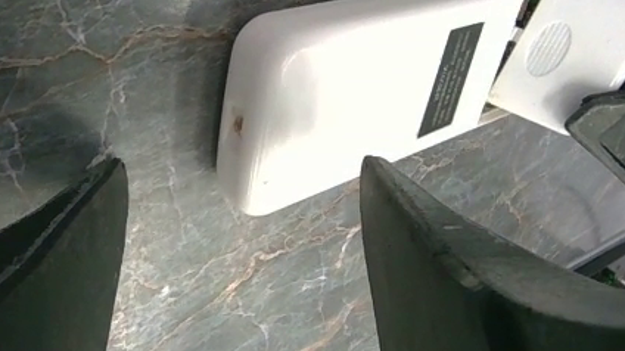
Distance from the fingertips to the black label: 0.08m.
